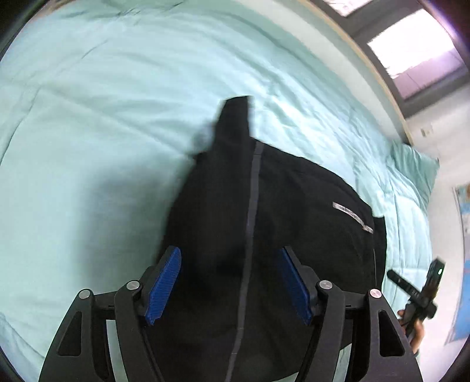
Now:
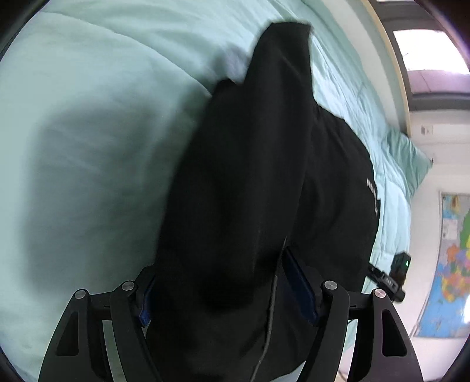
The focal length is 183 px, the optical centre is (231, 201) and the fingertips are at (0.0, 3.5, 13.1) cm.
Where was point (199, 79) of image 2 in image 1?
[186, 153]
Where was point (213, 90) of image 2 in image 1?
[196, 160]
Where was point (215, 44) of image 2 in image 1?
[195, 123]
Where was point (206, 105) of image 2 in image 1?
[191, 173]
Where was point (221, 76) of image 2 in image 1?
[201, 149]
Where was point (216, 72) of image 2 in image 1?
[197, 146]
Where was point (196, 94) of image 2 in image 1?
[185, 165]
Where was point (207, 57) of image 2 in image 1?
[190, 135]
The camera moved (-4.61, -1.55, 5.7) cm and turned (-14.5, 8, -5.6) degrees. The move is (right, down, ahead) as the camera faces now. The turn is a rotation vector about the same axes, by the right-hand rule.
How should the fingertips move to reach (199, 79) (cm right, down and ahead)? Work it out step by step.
In image 1: (186, 153)
Lens distortion: noticeable, but triangulation still works here
With the camera's turn undone = (186, 153) rotated by (14.5, -8, 5.6) degrees = (159, 88)
Shift in x = 159 - 199 = -40 px
Pixels from centre = 159 - 231 = -72 px
Depth = (focal length * move right - pixels from centre * move ahead) / shift = (183 * (-4.61) - (-72) * 5.7) / (-40) = (-843.63 - (-410.4)) / (-40) = -433.23 / (-40) = 10.8 cm
Right of the camera ≈ -2.3 cm
Down from the camera ≈ -8.6 cm
Offset = (right, down, depth) - fingertips = (-2.3, -8.6, 10.8) - (0.0, 3.5, 13.1) = (-2.3, -12.1, -2.3) cm
Would the fingertips close on that exact spot? no
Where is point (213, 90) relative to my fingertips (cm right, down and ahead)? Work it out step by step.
In image 1: (196, 160)
Lens distortion: noticeable, but triangulation still works here
With the camera's turn undone = (196, 160) rotated by (14.5, -8, 5.6) degrees = (171, 99)
Shift in x = 171 - 213 = -42 px
Pixels from centre = 171 - 231 = -60 px
Depth = (focal length * move right - pixels from centre * move ahead) / shift = (183 * (-4.61) - (-60) * 5.7) / (-42) = (-843.63 - (-342)) / (-42) = -501.63 / (-42) = 11.9 cm
Right of the camera ≈ -1.3 cm
Down from the camera ≈ -8.3 cm
Offset = (right, down, depth) - fingertips = (-1.3, -8.3, 11.9) - (0.0, 3.5, 13.1) = (-1.3, -11.8, -1.2) cm
Would the fingertips close on that exact spot? no
